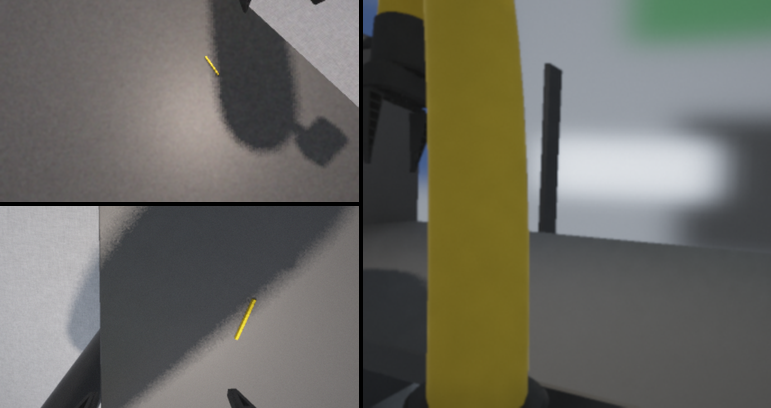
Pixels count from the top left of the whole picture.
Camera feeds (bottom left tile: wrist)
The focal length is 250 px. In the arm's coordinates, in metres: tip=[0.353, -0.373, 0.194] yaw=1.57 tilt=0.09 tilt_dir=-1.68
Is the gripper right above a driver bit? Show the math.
Driver bit: at (245, 319)
Where the gripper would land: (173, 302)
Gap right in the picture ≈ 0.083 m
Gap up in the picture ≈ -0.018 m
Picture right, in the arm's axes = (cos(yaw), sin(yaw)) = (cos(1.57), sin(1.57)) = (0.001, 1.000)
Picture up, in the arm's axes = (-sin(yaw), cos(yaw)) = (-1.000, 0.001)
Move = gap right × picture right + gap up × picture up = 0.083 × (0.001, 1.000) + (-0.018) × (-1.000, 0.001) = (0.018, 0.083) m
New position = tip + move = (0.353, -0.373) + (0.018, 0.083) = (0.371, -0.290) m
Length of the move = √(0.018² + 0.083²) = 0.085 m
Lined up (within 0.02 m)? 0.085 ≥ 0.02, so no
